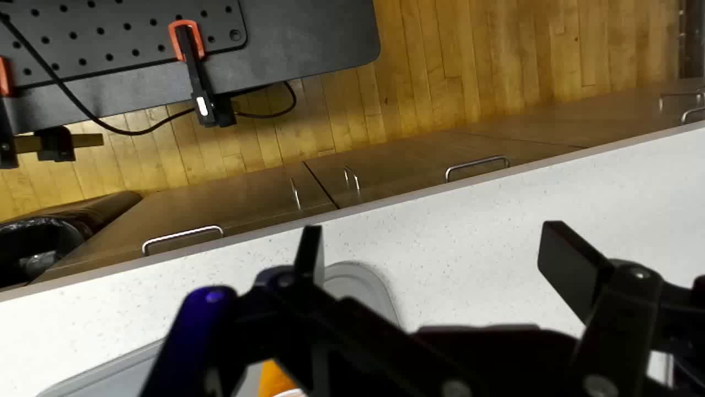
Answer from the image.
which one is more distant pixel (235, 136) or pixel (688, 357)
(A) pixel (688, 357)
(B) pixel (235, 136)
B
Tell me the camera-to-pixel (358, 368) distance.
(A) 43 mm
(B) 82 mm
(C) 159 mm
B
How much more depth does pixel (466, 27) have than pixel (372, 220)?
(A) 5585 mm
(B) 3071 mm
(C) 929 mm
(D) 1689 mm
C
